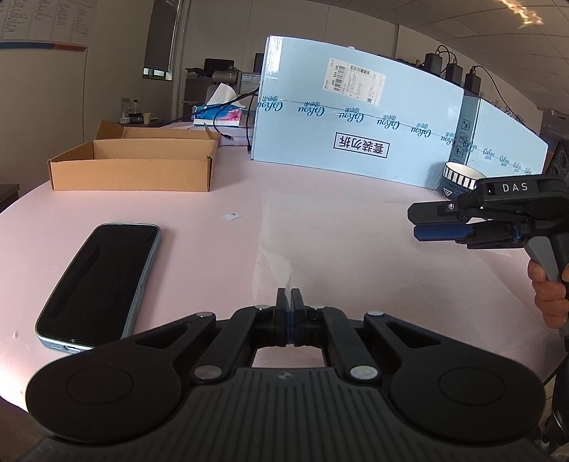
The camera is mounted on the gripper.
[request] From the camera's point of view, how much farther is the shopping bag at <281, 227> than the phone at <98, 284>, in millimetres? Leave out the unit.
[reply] 148
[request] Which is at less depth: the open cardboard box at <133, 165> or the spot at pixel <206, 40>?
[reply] open cardboard box at <133, 165>
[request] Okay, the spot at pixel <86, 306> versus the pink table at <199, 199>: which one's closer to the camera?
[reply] spot at pixel <86, 306>
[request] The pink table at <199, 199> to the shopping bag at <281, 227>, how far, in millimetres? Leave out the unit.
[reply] 124
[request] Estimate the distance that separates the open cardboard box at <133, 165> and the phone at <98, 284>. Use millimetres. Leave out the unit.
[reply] 225
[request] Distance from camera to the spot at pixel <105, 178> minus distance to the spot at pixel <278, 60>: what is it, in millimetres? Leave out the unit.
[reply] -142
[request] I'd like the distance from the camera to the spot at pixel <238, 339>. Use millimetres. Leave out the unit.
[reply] 78
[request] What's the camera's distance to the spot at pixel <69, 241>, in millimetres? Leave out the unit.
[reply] 210
